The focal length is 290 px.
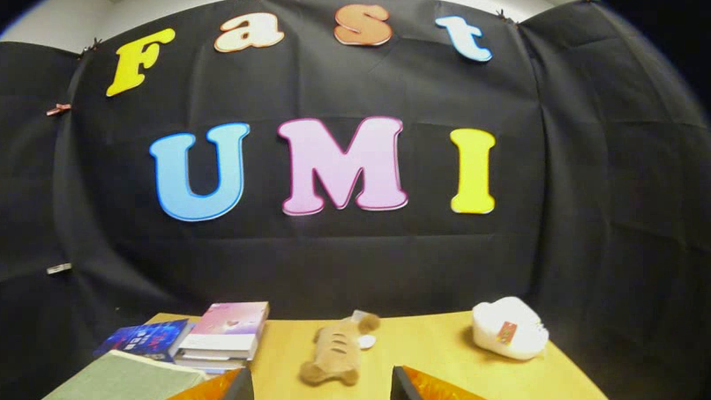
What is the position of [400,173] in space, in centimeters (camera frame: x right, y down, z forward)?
(13.2, -9.3, 83.9)

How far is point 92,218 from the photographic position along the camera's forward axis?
76.1 centimetres

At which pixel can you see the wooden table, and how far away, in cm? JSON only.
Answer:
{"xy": [432, 339], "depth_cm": 60.5}

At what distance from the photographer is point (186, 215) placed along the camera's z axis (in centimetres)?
78.1

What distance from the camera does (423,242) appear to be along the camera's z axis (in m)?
0.845

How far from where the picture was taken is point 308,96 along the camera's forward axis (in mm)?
807

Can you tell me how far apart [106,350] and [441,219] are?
103.1 cm

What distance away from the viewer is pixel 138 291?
0.782m

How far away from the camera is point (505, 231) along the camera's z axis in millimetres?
877

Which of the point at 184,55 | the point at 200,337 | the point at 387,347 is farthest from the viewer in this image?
the point at 184,55

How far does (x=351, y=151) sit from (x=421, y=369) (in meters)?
0.658

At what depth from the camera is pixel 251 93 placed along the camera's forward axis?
79.2 centimetres

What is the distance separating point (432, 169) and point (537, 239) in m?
0.494

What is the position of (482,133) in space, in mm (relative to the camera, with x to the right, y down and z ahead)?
(408, -263, 860)

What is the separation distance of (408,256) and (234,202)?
1.799 ft

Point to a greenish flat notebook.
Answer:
(111, 395)

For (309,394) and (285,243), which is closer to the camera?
(309,394)

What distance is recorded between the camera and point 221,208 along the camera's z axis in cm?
79.0

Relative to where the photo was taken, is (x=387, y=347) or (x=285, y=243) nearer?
(x=387, y=347)

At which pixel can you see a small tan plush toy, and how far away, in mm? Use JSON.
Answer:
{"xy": [336, 351], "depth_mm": 476}

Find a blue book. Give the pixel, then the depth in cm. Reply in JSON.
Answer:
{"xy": [146, 337], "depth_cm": 49.1}
